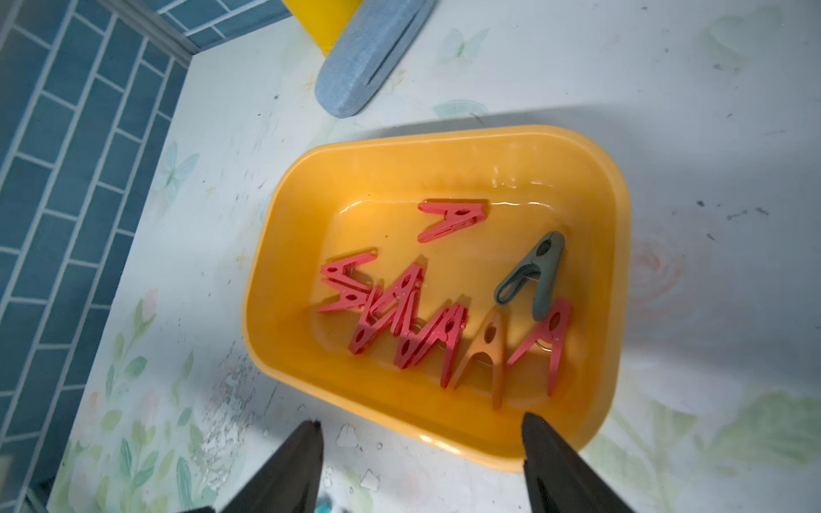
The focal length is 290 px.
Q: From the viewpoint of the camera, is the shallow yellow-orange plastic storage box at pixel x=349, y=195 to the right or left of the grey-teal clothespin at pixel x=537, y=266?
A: Left
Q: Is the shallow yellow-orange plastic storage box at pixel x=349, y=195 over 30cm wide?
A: No
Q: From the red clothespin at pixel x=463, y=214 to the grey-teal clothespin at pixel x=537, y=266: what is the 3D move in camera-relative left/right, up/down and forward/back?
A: 4.2cm to the right / 3.8cm down / 4.1cm back
